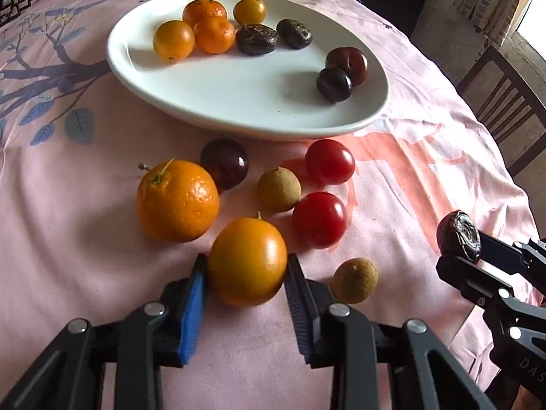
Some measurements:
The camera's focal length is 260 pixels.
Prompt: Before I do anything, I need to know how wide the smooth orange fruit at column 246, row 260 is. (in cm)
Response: roughly 3 cm

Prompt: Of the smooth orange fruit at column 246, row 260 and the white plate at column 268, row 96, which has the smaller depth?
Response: The smooth orange fruit, I think.

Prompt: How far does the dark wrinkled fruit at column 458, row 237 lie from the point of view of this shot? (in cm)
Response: Its depth is about 11 cm.

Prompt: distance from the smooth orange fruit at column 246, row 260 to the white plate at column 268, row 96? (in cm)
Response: Best guess: 14 cm.

